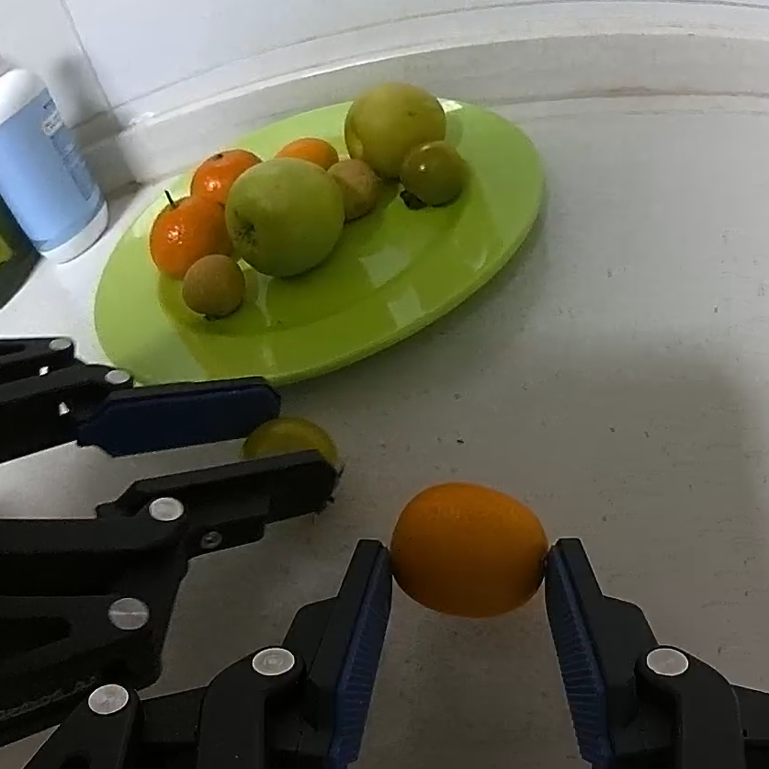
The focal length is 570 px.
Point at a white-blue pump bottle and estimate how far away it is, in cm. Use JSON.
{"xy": [27, 157], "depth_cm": 23.8}
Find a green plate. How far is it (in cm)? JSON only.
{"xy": [459, 249], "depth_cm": 21.4}
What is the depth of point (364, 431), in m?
0.187
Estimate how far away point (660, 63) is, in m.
0.295
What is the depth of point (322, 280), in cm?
23.1
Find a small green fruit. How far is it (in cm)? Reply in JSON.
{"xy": [290, 435], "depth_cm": 15.5}
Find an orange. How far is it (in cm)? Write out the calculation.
Pixel: (469, 561)
Edge pixels: (453, 615), (482, 486)
Size in the image = √((482 - 453)² + (615 - 486)²) = 132 px
Real size ≈ 2.9 cm
Depth = focal length · real size / size in the image = 570 · 2.9 / 132 = 12.5 cm
